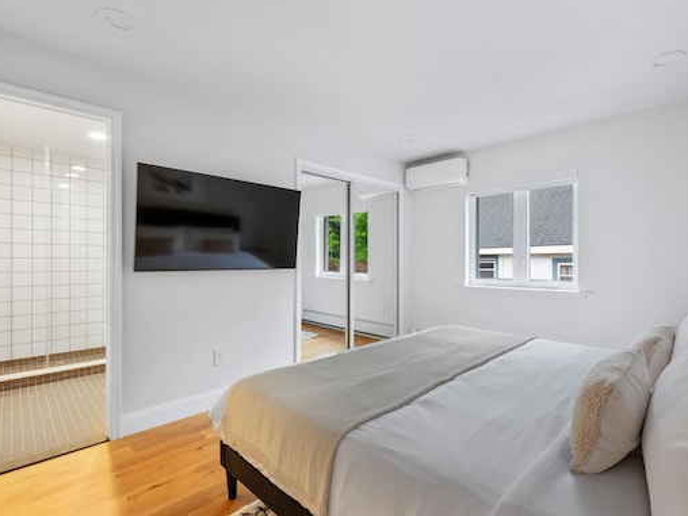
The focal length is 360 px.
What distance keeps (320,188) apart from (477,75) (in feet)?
11.5

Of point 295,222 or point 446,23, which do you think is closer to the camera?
point 446,23

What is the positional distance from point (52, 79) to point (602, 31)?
3239mm

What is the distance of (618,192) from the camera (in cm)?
304

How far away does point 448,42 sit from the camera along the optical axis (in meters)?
2.12

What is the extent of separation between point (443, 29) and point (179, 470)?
9.55 feet

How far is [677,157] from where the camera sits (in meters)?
2.73

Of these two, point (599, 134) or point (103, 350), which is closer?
point (599, 134)

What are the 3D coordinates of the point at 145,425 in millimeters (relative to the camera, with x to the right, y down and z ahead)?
(-1375, 1179, 2646)

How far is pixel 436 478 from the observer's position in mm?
960

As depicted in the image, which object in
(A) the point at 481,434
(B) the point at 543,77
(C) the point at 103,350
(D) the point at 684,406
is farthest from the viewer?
(C) the point at 103,350

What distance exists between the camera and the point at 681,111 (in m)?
2.71

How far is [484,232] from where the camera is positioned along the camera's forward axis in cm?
412

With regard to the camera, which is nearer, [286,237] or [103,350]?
[286,237]

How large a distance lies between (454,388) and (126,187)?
97.0 inches

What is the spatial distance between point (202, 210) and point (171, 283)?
59 cm

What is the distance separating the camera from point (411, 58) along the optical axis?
7.58ft

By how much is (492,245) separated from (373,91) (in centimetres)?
224

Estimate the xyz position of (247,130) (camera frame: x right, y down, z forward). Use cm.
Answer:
(-82, -109, 321)

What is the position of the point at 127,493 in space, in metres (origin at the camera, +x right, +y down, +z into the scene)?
(-1.11, 1.22, 1.96)

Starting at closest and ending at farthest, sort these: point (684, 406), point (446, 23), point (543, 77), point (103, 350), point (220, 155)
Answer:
point (684, 406), point (446, 23), point (543, 77), point (220, 155), point (103, 350)

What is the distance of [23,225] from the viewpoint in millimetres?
4142

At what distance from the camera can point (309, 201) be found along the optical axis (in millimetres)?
5901
